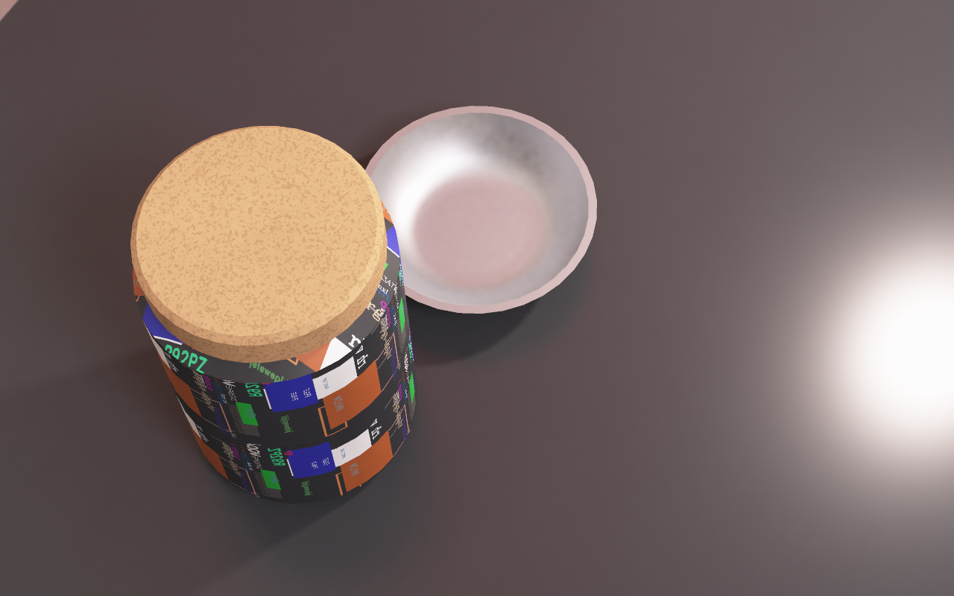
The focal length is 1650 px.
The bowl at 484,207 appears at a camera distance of 0.61 m.
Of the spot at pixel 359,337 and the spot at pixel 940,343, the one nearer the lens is the spot at pixel 359,337.
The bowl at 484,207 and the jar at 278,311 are 0.17 m apart.
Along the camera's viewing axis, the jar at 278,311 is 0.46 m out.
